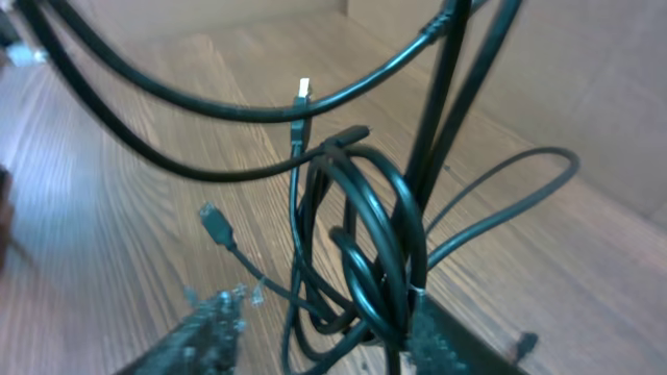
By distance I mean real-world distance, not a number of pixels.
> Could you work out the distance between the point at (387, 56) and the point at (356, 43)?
10.1 cm
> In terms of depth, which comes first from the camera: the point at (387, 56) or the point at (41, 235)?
the point at (41, 235)
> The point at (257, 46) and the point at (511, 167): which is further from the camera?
the point at (257, 46)
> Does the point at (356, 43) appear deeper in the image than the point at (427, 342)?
yes
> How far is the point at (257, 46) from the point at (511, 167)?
61.2 cm
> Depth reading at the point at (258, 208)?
43.5 cm
